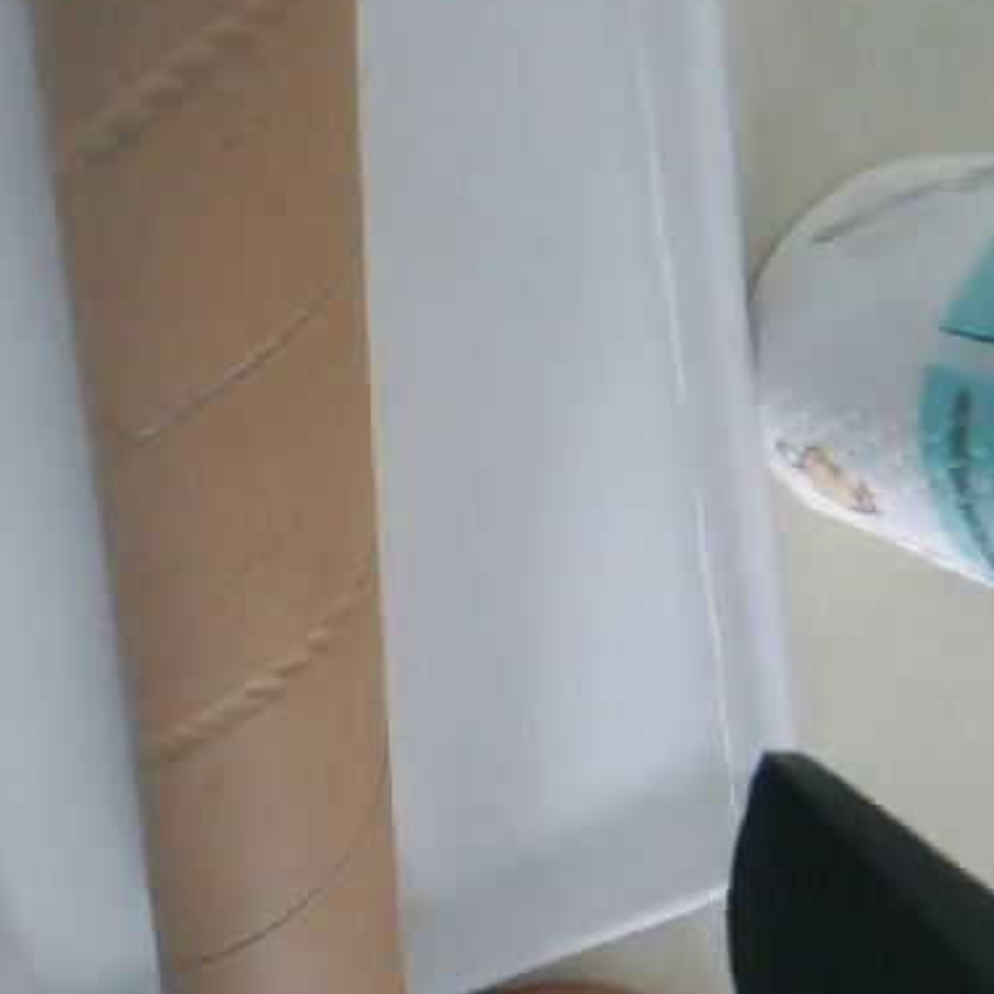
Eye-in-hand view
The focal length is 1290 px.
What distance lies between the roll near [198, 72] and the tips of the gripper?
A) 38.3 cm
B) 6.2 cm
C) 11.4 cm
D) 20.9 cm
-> C
